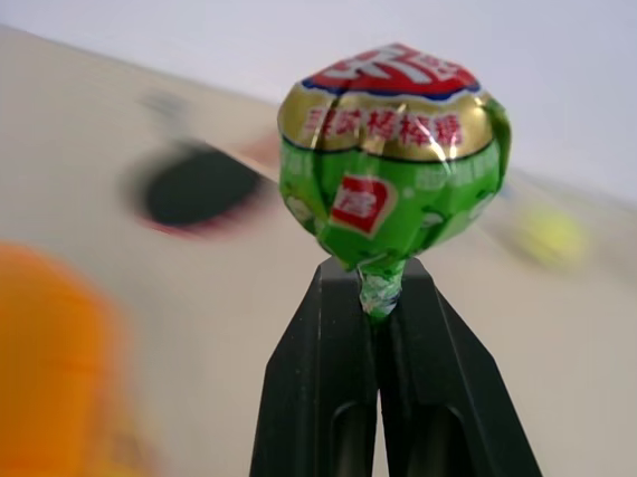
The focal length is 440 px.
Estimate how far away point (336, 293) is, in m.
0.07
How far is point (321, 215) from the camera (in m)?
0.06
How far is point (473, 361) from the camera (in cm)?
6.4
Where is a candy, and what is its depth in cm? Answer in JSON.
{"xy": [397, 141], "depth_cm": 5.9}
